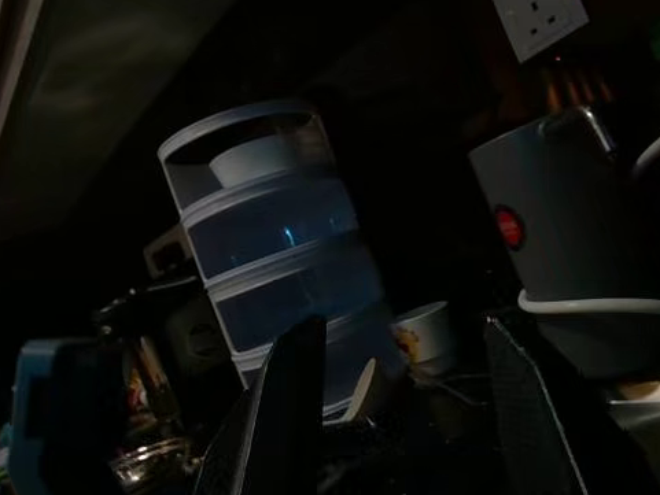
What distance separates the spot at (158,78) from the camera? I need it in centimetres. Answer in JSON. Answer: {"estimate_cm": 106.1}
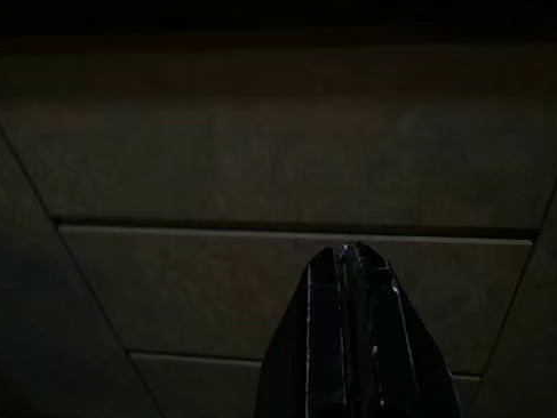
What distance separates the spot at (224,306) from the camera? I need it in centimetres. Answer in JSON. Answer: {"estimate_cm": 55.9}
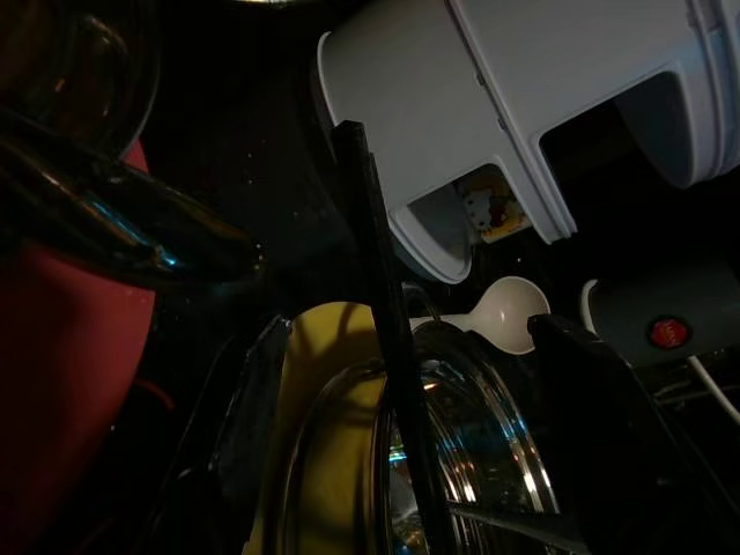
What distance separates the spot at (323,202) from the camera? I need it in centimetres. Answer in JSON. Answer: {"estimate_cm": 29.4}
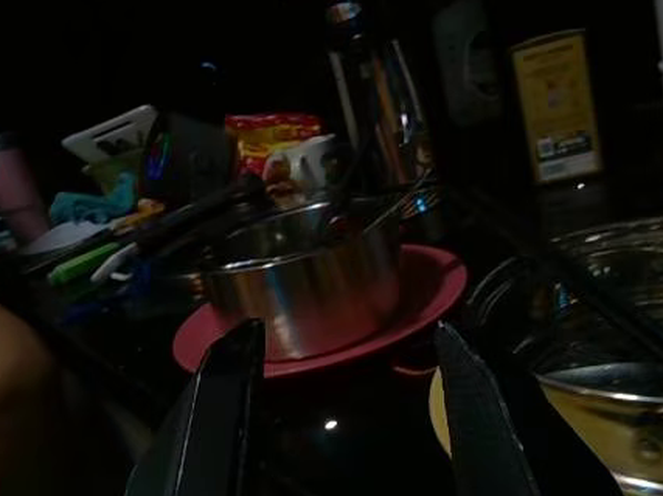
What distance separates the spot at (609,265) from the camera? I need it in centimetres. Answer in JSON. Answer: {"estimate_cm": 31.9}
